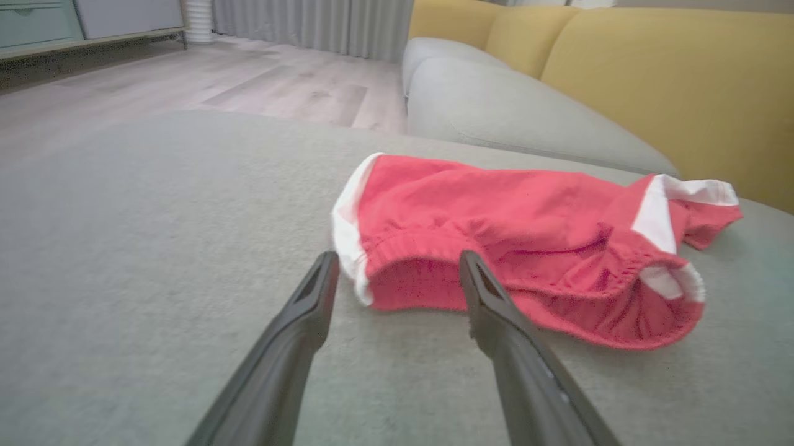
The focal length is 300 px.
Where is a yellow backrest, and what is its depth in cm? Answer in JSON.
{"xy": [682, 72], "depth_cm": 71.1}
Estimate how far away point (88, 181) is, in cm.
22.1
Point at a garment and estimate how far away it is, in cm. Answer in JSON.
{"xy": [574, 236], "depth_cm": 21.1}
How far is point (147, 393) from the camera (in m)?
0.120
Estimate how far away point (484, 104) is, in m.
0.694
